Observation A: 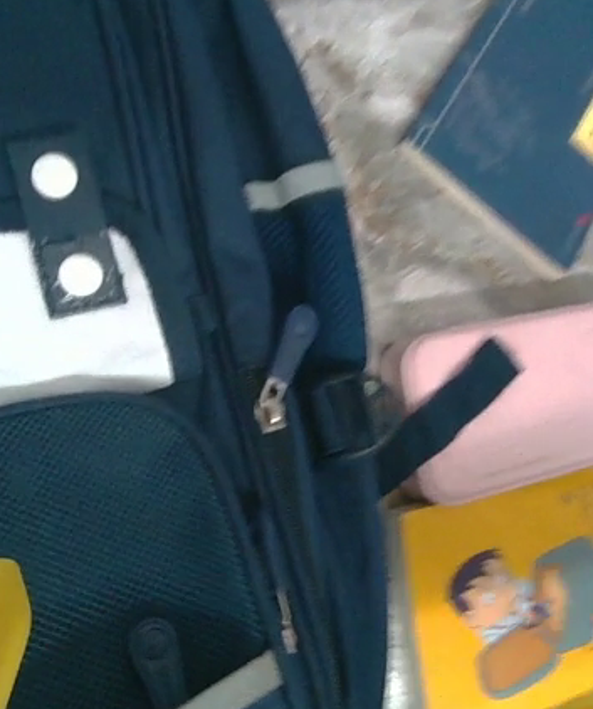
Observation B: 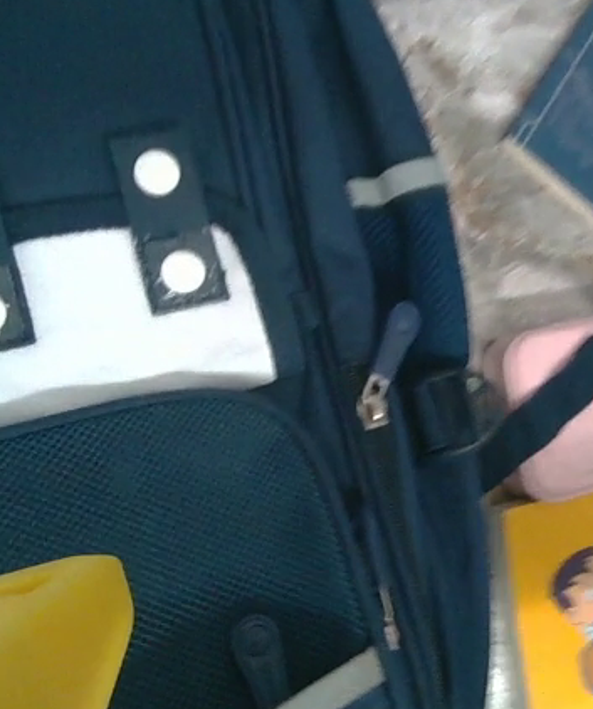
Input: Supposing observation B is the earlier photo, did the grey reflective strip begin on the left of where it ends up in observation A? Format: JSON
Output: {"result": "no"}
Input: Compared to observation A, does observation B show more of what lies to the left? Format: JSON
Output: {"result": "yes"}
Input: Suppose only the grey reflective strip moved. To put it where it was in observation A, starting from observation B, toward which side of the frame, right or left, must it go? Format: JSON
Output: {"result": "left"}
